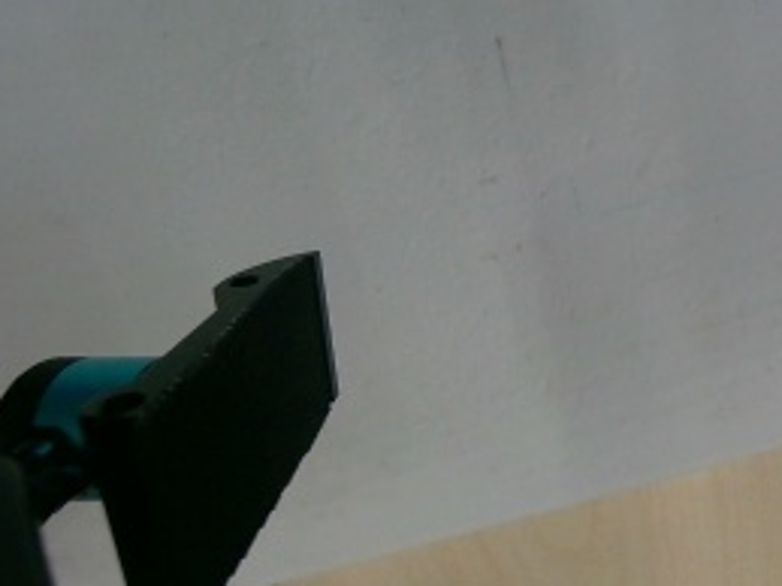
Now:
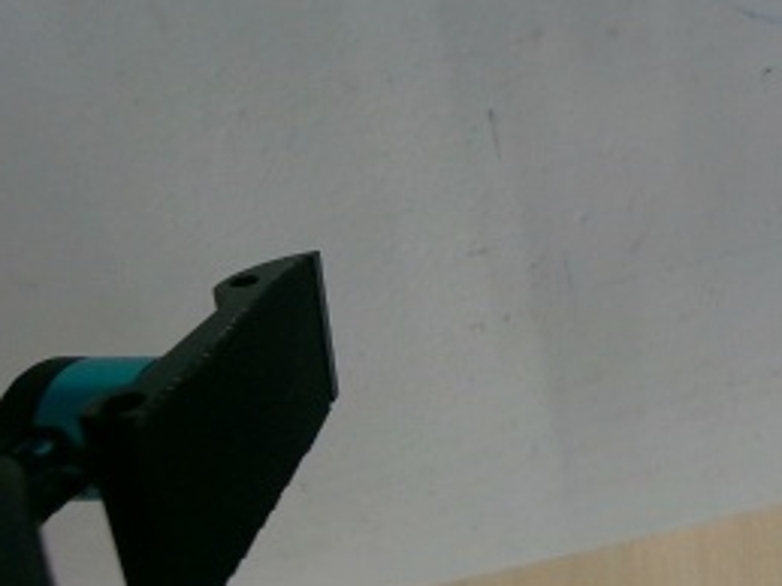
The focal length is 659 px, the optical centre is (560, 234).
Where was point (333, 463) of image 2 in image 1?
[352, 404]
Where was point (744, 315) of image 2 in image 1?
[749, 243]
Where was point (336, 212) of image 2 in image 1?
[353, 142]
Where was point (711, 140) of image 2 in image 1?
[707, 64]
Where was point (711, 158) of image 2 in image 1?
[708, 82]
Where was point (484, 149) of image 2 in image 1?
[493, 76]
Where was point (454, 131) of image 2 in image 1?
[464, 58]
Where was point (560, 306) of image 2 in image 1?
[569, 235]
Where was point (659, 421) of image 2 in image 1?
[671, 356]
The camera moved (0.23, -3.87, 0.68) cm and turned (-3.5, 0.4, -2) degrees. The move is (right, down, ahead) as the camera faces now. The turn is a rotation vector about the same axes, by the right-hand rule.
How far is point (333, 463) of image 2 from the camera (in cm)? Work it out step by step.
Same point in image 1: (352, 404)
Lens distortion: small
Corrected for the turn = (352, 404) rotated by (3.5, -0.4, 2) degrees = (345, 355)
Shift in y = 355 - 463 = -108 px
Pixels from centre = 355 - 234 = 121 px
Depth = (focal length * move down - pixels from centre * move ahead) / shift = (659 * (-3.87) - 121 * 0.68) / (-108) = (-2550.33 - 82.28) / (-108) = -2632.61 / (-108) = 24.4 cm
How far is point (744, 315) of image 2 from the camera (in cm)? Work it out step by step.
Same point in image 1: (749, 243)
Lens distortion: small
Corrected for the turn = (749, 243) rotated by (3.5, -0.4, 2) degrees = (744, 209)
Shift in y = 209 - 315 = -106 px
Pixels from centre = 209 - 234 = -25 px
Depth = (focal length * move down - pixels from centre * move ahead) / shift = (659 * (-3.87) - (-25) * 0.68) / (-106) = (-2550.33 - (-17)) / (-106) = -2533.33 / (-106) = 23.9 cm
